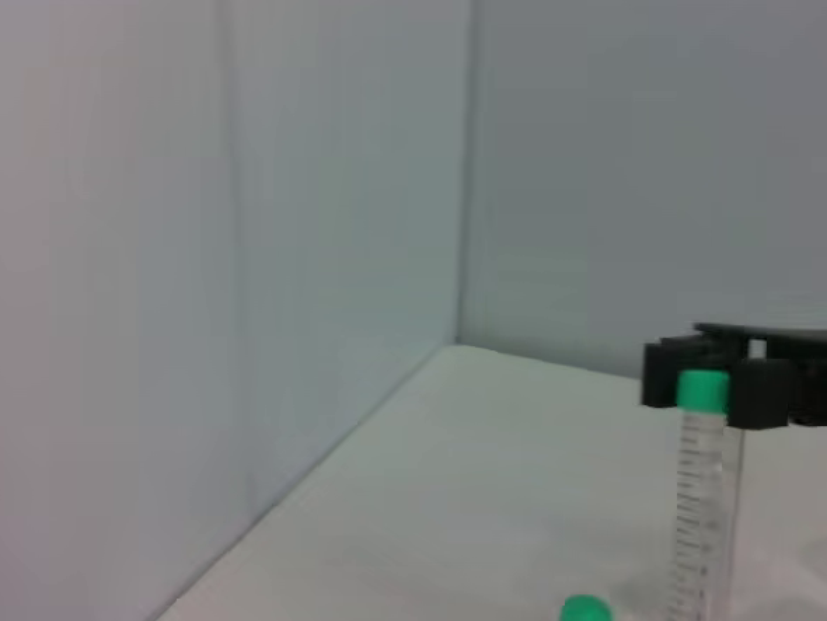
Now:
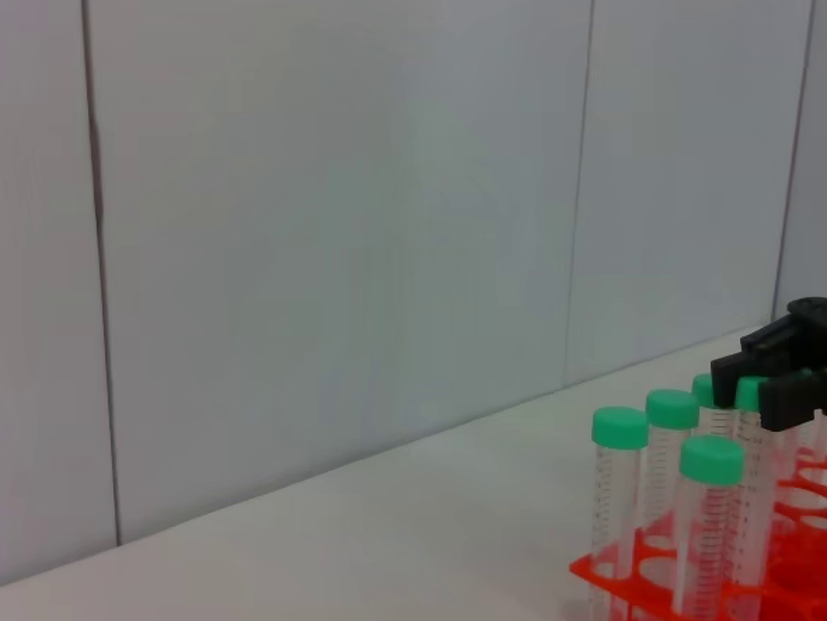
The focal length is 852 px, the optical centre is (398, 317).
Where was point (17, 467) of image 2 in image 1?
out of view
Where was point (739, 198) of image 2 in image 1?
[414, 233]
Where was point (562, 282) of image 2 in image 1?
[223, 418]
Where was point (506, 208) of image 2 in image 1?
[131, 369]
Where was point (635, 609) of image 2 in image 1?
out of view
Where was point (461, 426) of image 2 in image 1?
out of view
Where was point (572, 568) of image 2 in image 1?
out of view
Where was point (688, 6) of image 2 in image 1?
[347, 32]
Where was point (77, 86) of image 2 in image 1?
out of view
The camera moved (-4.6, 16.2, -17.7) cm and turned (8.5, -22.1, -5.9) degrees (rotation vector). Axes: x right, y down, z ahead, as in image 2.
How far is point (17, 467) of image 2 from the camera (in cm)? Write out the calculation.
Match in image 1: out of view, so can't triangulate
Depth ≈ 41.9 cm
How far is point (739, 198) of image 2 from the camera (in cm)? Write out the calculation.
Match in image 1: (414, 233)
Lens distortion: small
Corrected for the turn = (414, 233) rotated by (-8.5, 22.1, 5.9) degrees = (765, 380)
Disparity in y = 380 - 198 = 182 px
Pixels from centre = 380 - 317 = 63 px
Depth = (focal length × move down - pixels from centre × move ahead) / disparity = (852 × 16.2 - 63 × (-17.7)) / 182 = (13802.4 - (-1115.1)) / 182 = 14917.5 / 182 = 82.0 cm
